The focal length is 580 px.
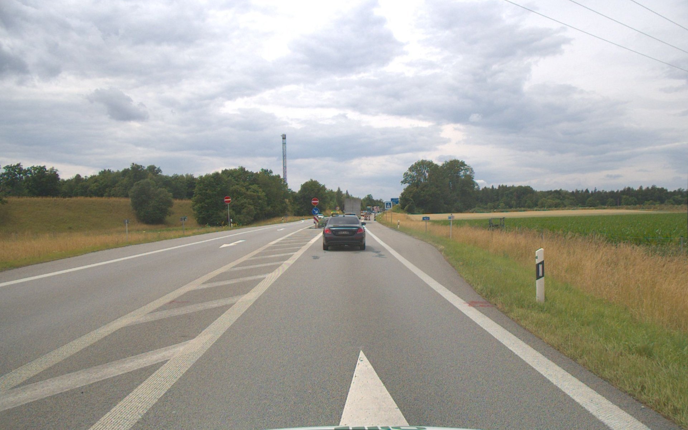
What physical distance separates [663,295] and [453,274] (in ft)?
19.3

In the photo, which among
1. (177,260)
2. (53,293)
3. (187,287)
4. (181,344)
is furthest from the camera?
(177,260)

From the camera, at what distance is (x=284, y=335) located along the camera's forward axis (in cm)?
722

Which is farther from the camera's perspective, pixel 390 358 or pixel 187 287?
pixel 187 287

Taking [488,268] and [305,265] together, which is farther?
[305,265]

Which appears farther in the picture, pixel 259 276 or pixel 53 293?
pixel 259 276

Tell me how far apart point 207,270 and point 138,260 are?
14.6ft

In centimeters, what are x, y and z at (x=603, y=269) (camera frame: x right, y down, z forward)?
(702, 141, 1557)

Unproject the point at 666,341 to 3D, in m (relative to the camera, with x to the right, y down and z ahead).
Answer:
(3.83, 1.43, 6.85)

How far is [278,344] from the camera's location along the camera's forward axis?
22.3 ft

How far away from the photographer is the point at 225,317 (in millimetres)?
8484

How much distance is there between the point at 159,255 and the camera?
20.8 meters

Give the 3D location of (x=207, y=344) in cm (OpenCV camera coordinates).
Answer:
(-157, 142, 672)

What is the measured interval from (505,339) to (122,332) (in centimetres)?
477

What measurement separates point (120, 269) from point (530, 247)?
14619 millimetres

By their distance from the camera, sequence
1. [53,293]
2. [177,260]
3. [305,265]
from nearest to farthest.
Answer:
[53,293]
[305,265]
[177,260]

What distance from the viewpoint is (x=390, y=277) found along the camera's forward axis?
46.3 ft

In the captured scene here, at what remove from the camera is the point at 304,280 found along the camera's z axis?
13203 millimetres

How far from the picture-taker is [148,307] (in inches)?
366

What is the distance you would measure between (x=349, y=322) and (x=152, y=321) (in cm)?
275

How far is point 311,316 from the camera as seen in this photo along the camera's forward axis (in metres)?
8.61

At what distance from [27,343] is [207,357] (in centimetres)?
234

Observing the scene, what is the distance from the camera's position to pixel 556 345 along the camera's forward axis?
678 cm
